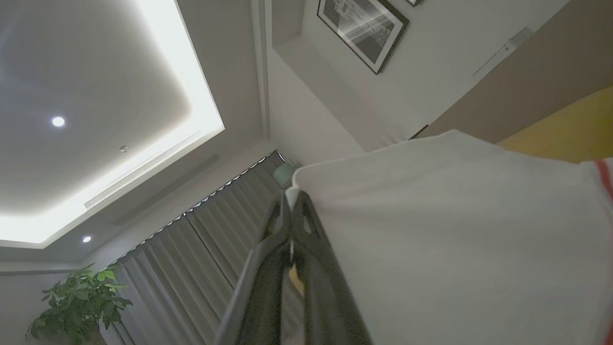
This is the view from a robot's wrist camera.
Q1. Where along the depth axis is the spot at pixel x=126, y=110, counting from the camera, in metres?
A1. 2.1

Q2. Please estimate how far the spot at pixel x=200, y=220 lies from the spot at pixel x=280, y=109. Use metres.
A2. 1.8

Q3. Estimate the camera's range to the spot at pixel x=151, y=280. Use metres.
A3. 3.2

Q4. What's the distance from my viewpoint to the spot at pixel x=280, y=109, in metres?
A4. 2.8

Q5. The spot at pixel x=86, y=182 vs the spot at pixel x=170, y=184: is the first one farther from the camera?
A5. no

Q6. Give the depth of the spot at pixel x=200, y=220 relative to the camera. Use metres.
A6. 3.5

